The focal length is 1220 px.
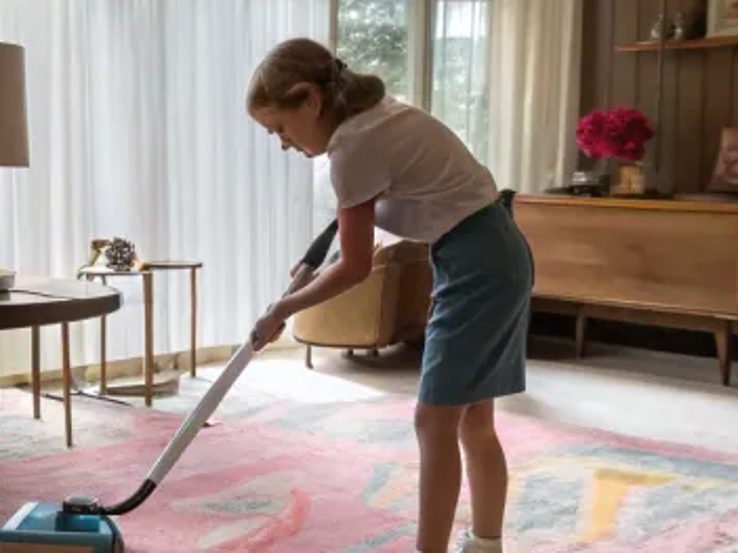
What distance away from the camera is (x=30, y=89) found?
456cm

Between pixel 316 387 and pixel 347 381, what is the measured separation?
0.66ft

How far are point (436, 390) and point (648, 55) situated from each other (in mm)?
3857

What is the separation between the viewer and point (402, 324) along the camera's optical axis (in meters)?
5.43

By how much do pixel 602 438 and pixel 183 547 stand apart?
68.0 inches

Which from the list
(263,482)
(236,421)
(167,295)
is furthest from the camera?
(167,295)

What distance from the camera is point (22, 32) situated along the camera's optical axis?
14.8ft

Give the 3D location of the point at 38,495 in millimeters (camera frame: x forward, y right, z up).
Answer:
(3241, -896, -596)

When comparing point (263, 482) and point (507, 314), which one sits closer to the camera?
point (507, 314)

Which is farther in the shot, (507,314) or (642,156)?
(642,156)

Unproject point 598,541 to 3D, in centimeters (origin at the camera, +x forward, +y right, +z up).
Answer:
(305, 54, -64)

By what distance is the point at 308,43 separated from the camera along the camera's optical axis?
2.46 metres

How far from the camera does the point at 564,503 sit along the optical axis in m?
3.35

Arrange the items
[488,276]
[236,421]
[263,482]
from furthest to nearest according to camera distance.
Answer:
[236,421], [263,482], [488,276]

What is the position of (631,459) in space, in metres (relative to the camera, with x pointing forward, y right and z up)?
(3.85, 0.78, -0.55)

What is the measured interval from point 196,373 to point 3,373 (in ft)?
2.81

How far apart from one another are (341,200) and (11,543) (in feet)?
3.56

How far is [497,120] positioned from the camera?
6298 mm

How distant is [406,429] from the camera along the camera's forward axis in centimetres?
414

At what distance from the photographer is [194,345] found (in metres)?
4.96

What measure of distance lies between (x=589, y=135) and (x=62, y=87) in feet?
7.58

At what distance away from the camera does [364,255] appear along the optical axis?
2.40 m

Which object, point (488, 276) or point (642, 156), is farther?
point (642, 156)
